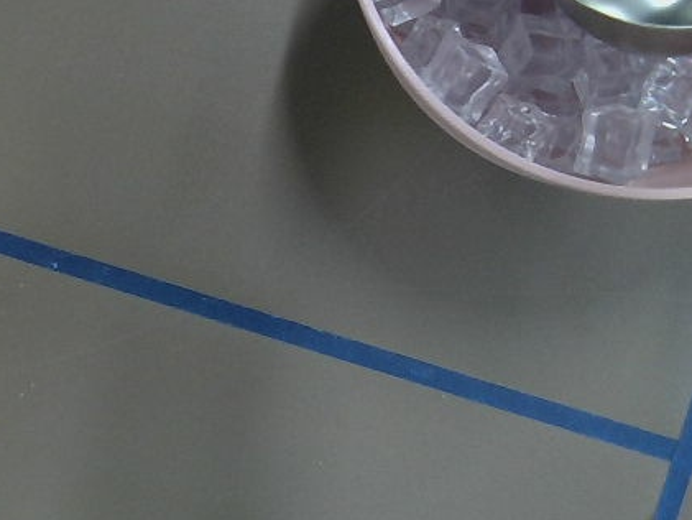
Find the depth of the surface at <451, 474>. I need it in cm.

33cm.

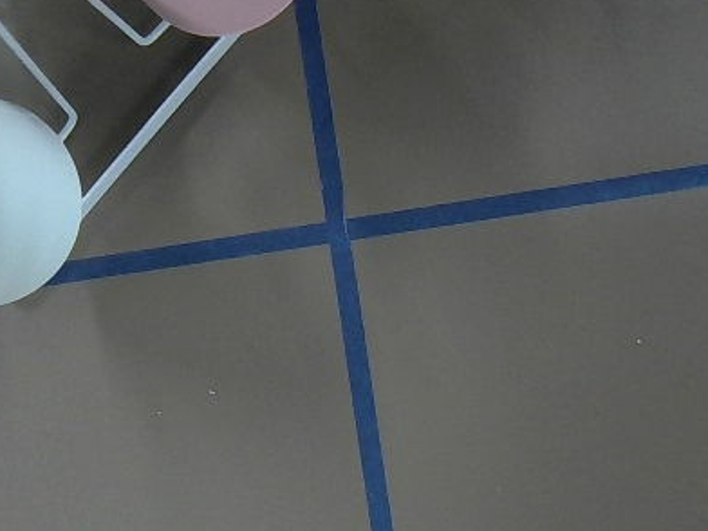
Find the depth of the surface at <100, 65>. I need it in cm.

38cm.

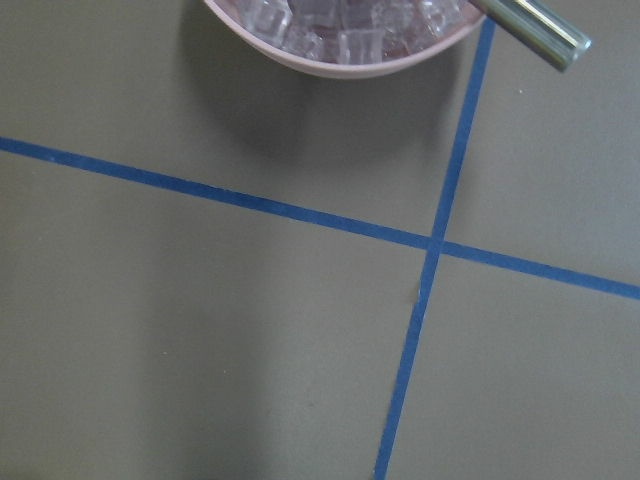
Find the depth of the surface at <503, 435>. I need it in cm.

35cm.

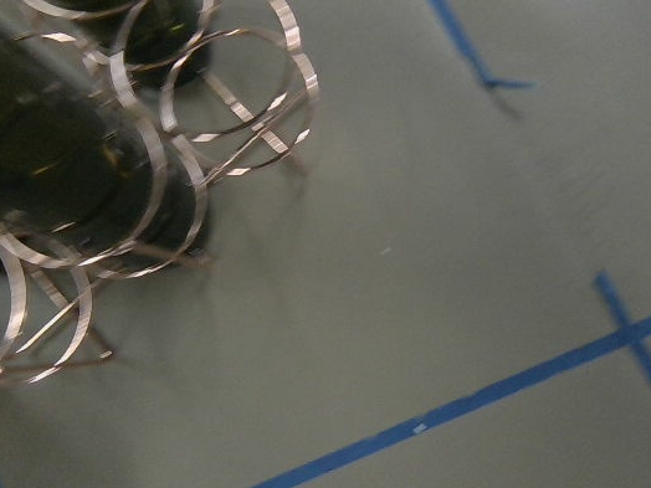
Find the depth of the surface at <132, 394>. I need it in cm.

36cm.

